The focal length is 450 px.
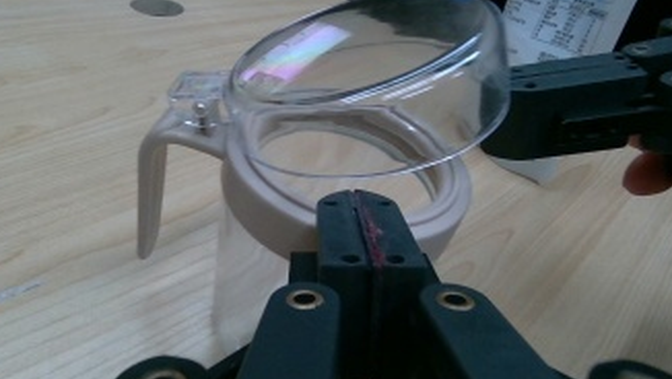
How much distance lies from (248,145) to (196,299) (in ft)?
0.36

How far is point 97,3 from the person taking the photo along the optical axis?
405mm

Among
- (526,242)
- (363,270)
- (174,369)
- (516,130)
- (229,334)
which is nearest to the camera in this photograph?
(174,369)

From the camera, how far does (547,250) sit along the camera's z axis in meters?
0.28

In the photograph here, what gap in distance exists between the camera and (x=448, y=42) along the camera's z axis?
0.11 metres

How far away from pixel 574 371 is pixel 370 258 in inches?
7.24

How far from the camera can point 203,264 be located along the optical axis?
209 millimetres

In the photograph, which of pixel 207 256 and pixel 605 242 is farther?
pixel 605 242

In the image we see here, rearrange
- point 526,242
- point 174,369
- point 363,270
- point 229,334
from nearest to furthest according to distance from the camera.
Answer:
point 174,369 → point 363,270 → point 229,334 → point 526,242

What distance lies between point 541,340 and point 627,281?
0.09 metres

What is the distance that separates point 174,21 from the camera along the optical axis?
41.3 cm

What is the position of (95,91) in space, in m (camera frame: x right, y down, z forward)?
(-0.164, -0.067, 0.297)

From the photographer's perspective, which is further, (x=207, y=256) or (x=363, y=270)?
(x=207, y=256)

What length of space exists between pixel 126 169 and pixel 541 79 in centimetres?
21.2

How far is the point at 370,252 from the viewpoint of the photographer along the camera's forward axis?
0.08 m

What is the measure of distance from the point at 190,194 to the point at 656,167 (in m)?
0.21

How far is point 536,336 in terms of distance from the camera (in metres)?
0.22

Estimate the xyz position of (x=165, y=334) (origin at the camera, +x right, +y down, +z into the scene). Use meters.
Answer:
(-0.070, 0.060, 0.177)

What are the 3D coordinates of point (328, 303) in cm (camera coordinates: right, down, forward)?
(-0.1, 1.8, 7.0)

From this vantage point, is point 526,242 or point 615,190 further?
point 615,190

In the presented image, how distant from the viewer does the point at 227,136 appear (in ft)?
0.40

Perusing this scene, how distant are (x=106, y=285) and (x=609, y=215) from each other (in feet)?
1.07

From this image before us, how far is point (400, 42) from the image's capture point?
0.12 m
